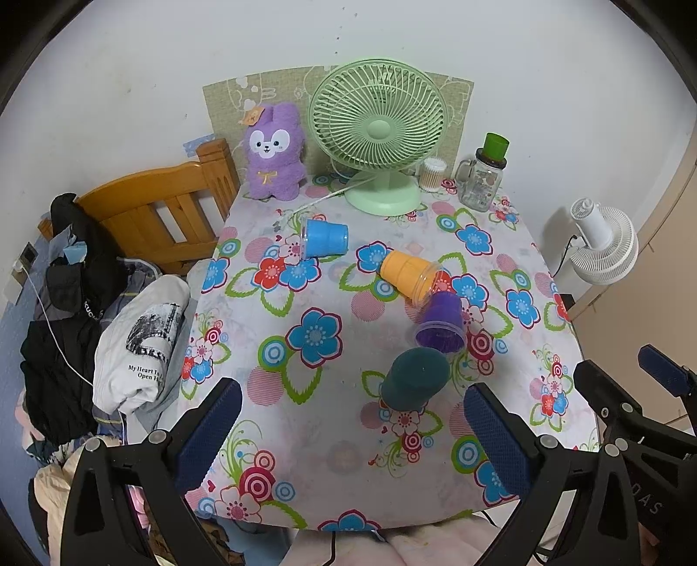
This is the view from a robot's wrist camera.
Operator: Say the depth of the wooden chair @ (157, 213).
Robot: 25.5in
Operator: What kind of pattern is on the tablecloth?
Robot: It has colourful flowers, leaves and round ring shapes on a pale background.
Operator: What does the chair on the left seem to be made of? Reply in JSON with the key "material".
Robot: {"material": "wood"}
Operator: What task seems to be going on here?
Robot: Picking up or sorting cups
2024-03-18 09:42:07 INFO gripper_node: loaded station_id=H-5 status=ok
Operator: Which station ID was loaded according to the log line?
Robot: H-5
